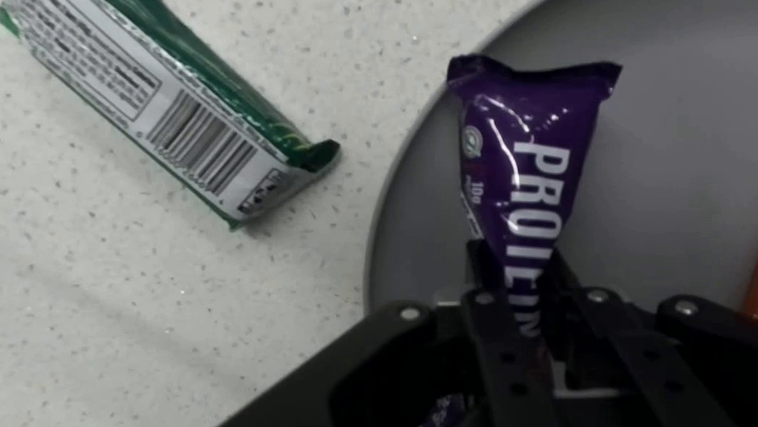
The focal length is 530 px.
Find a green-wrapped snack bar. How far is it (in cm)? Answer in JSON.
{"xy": [92, 21], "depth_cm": 17.1}
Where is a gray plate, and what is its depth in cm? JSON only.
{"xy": [730, 35], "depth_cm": 17.9}
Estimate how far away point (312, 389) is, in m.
0.10
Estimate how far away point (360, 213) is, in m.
0.21
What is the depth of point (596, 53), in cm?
18.3
